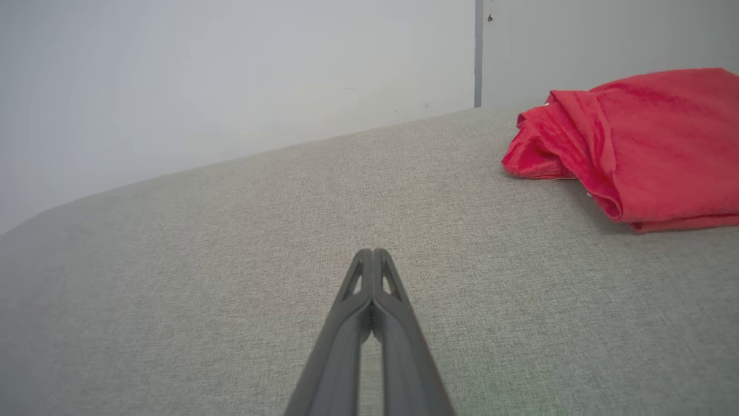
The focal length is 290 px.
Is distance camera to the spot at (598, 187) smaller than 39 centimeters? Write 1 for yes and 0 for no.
1
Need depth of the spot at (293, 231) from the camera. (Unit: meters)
That's 0.256 meters.
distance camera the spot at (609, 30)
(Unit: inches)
Depth: 23.0 inches.
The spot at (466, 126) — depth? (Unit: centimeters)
About 36.3 centimeters.
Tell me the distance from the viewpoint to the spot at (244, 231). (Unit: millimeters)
Somewhere near 271 millimeters.
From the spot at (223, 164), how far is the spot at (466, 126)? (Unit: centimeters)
Looks like 35.7 centimeters.
